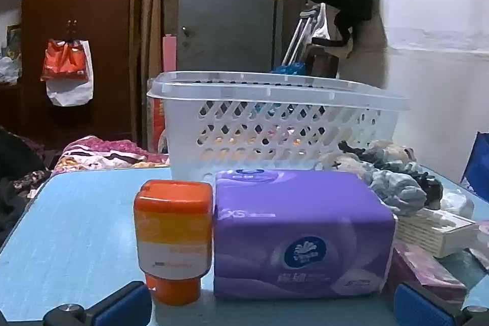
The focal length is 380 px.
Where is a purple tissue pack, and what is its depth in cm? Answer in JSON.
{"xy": [303, 235], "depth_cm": 23.1}
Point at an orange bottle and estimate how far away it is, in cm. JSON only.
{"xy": [172, 242], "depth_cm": 22.0}
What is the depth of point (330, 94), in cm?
35.9
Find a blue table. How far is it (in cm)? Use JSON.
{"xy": [80, 245], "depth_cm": 30.4}
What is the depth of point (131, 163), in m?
1.304
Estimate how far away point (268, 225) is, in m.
0.228
